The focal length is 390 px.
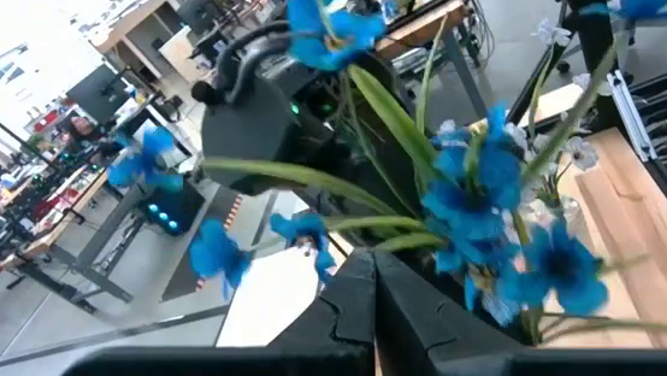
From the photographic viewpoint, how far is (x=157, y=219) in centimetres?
356.7

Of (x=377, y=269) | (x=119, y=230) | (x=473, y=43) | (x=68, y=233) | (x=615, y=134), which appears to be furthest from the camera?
(x=119, y=230)

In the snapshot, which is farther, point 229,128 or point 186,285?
point 186,285

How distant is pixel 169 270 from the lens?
3.314 meters

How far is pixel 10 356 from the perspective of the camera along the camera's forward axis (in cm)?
389.2

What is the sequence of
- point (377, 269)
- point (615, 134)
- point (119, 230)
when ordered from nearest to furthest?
1. point (377, 269)
2. point (615, 134)
3. point (119, 230)

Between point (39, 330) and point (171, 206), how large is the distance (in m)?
2.021

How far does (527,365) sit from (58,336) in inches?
181.56

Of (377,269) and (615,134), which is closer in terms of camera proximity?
(377,269)

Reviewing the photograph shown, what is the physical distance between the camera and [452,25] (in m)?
1.594

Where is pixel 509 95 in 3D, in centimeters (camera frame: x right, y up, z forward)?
(108.2, 56.4, 238.3)

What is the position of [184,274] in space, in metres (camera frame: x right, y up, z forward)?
(-1.201, -0.697, 3.133)

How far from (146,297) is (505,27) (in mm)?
3597

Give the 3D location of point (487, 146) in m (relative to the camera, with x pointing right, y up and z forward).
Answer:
(0.056, 0.015, 0.143)

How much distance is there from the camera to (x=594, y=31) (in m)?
0.592

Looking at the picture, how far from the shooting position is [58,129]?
159.88 inches

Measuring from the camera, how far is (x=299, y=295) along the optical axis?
2.020 feet

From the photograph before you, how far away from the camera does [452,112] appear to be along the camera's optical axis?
96.26 inches

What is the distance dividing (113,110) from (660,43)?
14.125ft

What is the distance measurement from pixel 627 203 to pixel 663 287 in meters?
0.149

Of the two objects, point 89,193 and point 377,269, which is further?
point 89,193

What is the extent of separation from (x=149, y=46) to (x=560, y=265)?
6079mm

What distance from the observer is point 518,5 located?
10.291 feet
